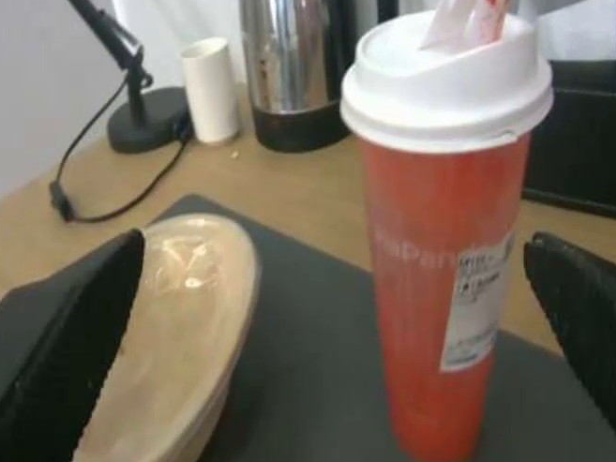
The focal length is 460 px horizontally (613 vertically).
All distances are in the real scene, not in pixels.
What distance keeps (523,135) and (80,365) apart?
158mm

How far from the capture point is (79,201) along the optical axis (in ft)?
1.990

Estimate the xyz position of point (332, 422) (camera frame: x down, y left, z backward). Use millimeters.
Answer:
(99, -16, -314)

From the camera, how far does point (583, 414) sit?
11.53 inches

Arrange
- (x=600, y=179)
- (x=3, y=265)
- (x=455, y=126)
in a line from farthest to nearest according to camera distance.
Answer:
(x=3, y=265)
(x=600, y=179)
(x=455, y=126)

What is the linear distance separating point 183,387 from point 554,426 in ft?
0.819

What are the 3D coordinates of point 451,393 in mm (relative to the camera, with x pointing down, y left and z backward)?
(65, -76, -244)

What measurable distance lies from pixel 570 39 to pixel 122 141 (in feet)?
1.916

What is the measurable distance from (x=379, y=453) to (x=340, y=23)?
40.9cm

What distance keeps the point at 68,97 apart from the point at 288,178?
0.730m

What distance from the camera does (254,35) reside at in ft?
1.881

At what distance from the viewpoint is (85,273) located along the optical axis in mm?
94

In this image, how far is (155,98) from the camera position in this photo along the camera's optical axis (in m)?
0.755

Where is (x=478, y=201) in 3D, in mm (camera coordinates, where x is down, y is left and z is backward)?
(-9, -68, -185)

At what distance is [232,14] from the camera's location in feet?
2.698

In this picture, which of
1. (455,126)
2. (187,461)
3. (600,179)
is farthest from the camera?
(600,179)

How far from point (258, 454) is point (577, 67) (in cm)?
37.5

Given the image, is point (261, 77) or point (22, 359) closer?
point (22, 359)

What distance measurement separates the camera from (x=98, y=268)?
0.315 ft

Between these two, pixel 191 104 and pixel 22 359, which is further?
pixel 191 104

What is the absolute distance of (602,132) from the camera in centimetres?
40.2

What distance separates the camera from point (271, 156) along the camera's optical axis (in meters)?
0.613

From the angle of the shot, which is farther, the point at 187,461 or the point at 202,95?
the point at 202,95
